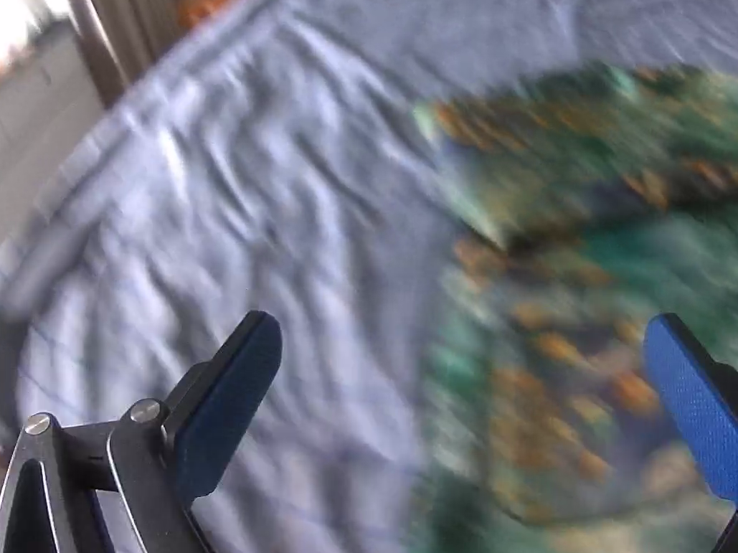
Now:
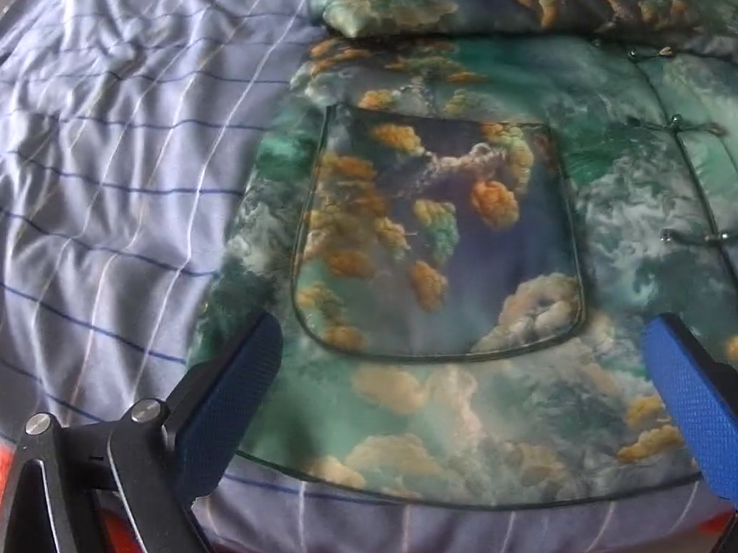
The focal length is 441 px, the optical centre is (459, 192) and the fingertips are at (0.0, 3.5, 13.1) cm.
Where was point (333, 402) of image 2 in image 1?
out of view
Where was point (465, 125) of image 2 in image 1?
[604, 327]
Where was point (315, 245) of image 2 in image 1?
[506, 448]
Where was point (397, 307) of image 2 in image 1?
[571, 486]
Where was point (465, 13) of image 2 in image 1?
[591, 210]
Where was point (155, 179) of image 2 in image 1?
[333, 384]
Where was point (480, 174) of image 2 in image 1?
[622, 372]
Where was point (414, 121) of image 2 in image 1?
[568, 332]
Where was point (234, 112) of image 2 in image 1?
[400, 323]
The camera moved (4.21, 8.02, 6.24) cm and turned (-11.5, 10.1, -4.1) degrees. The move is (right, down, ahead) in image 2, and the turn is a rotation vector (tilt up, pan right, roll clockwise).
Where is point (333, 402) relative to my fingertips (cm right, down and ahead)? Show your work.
Same point in image 1: out of view, so can't triangulate
Estimated depth ≈ 15.9 cm
Right of the camera ≈ -5.1 cm
Down from the camera ≈ 8.5 cm
From the fingertips = (right, down, depth) - fingertips = (-5.1, 8.5, 15.9) - (0.0, 3.5, 13.1) = (-5.1, 5.0, 2.8) cm
Between the fingers? no
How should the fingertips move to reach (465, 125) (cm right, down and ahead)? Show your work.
Same point in image 1: (604, 327)
Lens distortion: too large to triangulate
Estimated depth ≈ 25.0 cm
Right of the camera = (x - centre x) × depth / focal length = (465 - 459) × 25.0 / 441 = 0.3 cm
Down from the camera = (y - centre y) × depth / focal length = (125 - 192) × 25.0 / 441 = -3.8 cm
From the fingertips = (right, down, depth) - fingertips = (0.3, -3.8, 25.0) - (0.0, 3.5, 13.1) = (0.3, -7.3, 11.9) cm
Between the fingers? no
